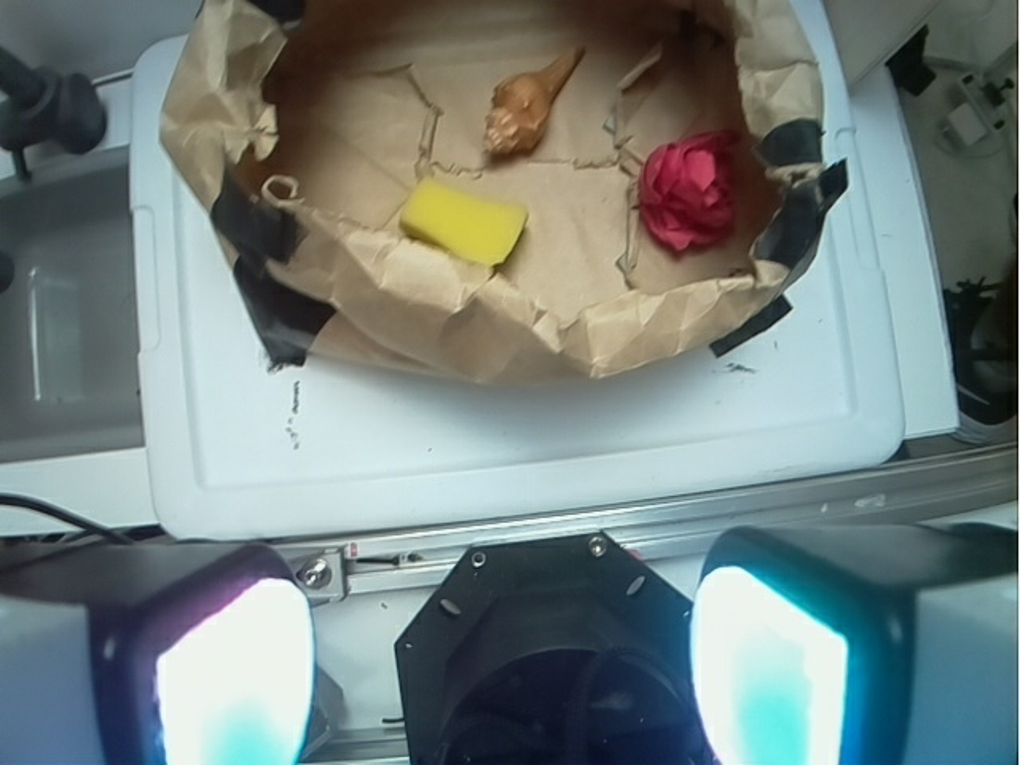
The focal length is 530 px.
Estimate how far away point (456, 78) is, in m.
0.293
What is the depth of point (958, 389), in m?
0.283
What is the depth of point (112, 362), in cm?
29.4
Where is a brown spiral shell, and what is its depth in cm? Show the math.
Pixel: (531, 104)
Edges: (498, 83), (550, 108)
Size in pixels = √((550 - 498)² + (108 - 83)²) = 58 px
Real size ≈ 3.0 cm
Distance = focal length × real size / size in pixels = 530 × 3.0 / 58 = 27.4 cm
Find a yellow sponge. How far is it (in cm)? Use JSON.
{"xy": [461, 223], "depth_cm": 25.7}
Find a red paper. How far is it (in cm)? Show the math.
Pixel: (694, 190)
Edges: (684, 252), (689, 138)
Size in pixels = √((689 - 684)² + (252 - 138)²) = 114 px
Real size ≈ 5.5 cm
Distance = focal length × real size / size in pixels = 530 × 5.5 / 114 = 25.6 cm
